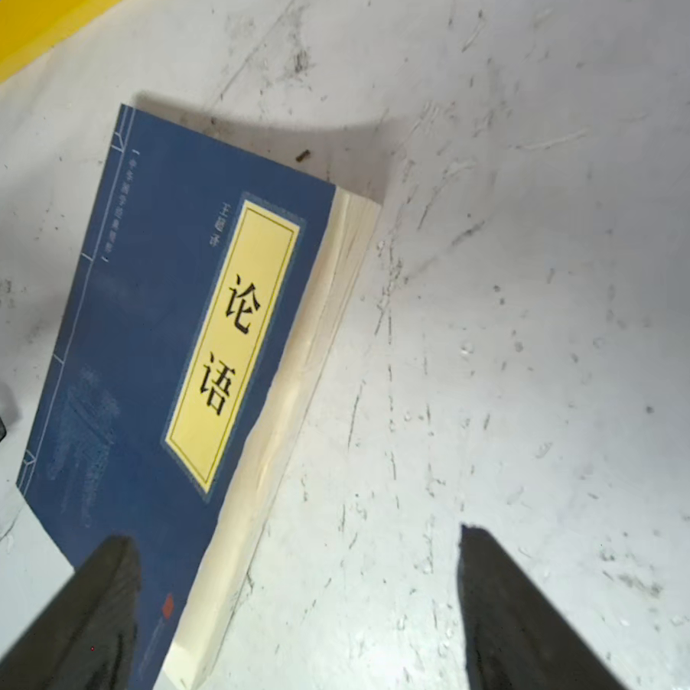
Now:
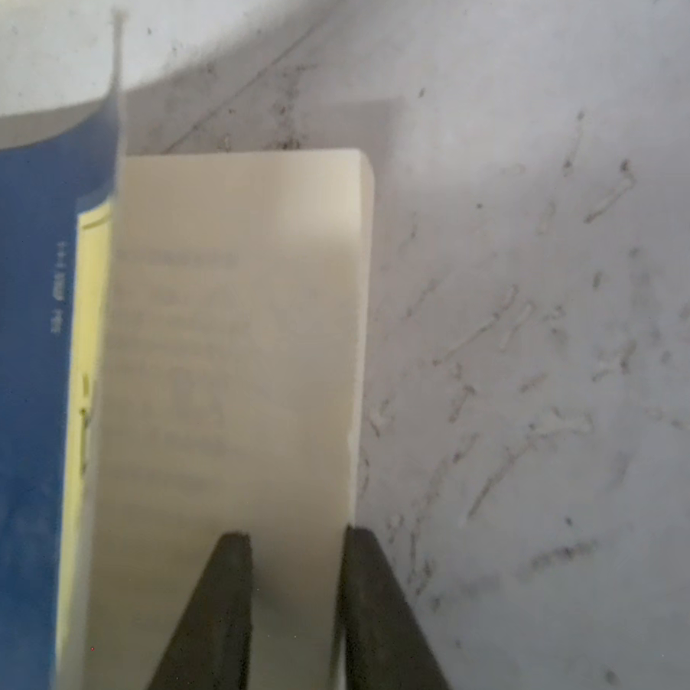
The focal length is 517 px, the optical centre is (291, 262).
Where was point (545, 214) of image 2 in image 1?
[441, 53]
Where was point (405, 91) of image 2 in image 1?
[359, 5]
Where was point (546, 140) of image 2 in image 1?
[437, 11]
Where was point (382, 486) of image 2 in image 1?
[372, 228]
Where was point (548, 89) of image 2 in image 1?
out of view
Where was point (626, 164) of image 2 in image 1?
[480, 13]
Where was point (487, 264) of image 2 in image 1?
[414, 90]
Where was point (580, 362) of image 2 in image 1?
[467, 129]
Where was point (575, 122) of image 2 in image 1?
out of view
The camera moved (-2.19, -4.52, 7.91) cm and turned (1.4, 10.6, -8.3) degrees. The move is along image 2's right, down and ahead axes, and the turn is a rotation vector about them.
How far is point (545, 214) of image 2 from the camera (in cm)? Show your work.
Same point in image 1: (441, 53)
Lens distortion: small, but non-square pixels can throw off triangulation
Estimated depth ≈ 9.5 cm
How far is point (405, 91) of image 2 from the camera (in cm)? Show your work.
Same point in image 1: (359, 5)
Lens distortion: small, but non-square pixels can throw off triangulation
Estimated depth ≈ 10.7 cm
